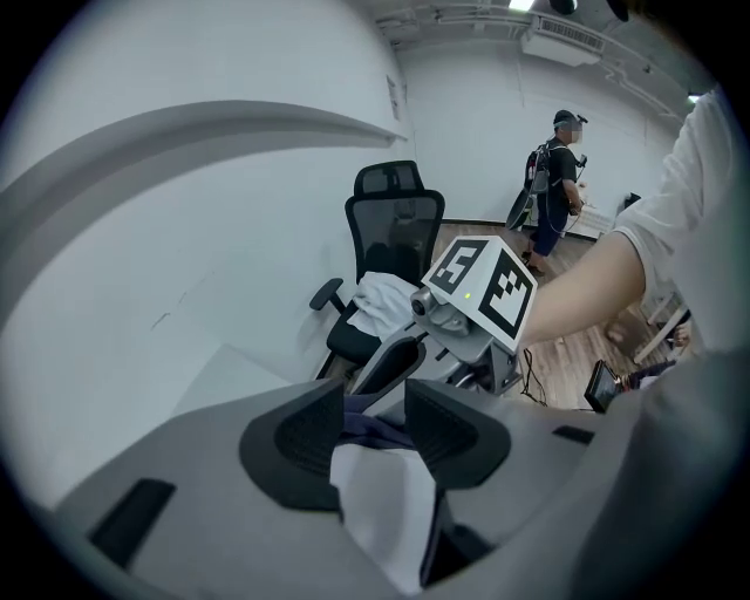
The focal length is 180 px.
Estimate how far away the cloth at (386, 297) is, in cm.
96.2
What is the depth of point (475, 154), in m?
1.99
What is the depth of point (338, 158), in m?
0.99
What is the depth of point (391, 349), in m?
0.18
